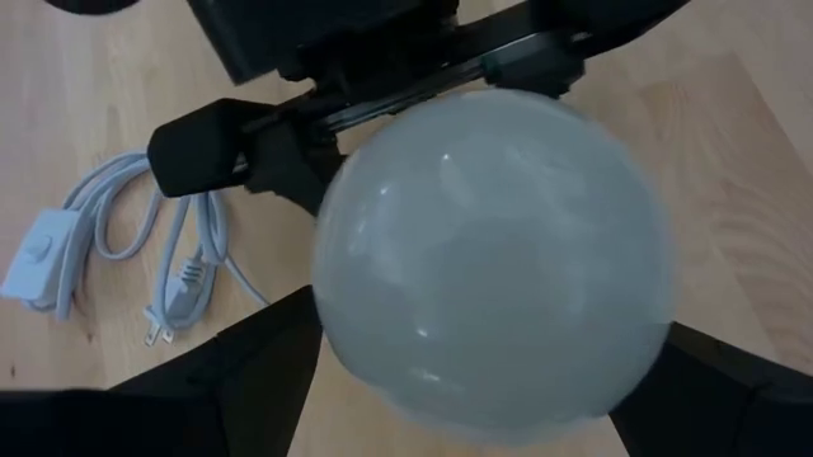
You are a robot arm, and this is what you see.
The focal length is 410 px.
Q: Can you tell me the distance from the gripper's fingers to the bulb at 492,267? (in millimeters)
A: 45 mm
